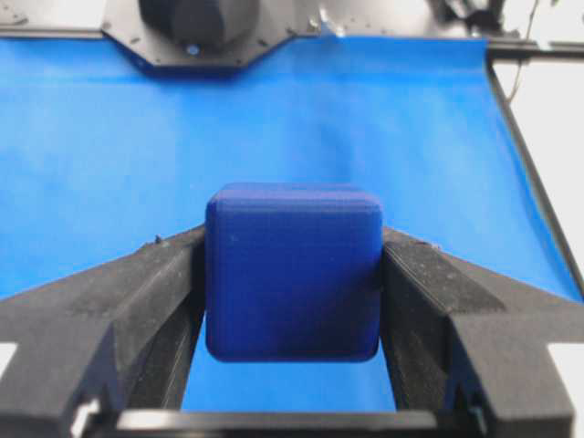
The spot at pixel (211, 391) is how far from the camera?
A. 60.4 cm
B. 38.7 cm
B

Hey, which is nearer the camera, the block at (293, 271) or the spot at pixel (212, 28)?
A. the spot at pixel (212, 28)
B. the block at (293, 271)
B

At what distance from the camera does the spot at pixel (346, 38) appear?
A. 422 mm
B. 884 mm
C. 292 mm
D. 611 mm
D

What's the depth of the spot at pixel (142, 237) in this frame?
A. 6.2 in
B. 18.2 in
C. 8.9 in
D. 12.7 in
B

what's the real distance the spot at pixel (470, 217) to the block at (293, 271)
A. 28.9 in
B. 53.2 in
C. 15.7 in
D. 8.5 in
C

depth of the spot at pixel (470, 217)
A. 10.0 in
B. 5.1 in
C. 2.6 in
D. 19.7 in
D

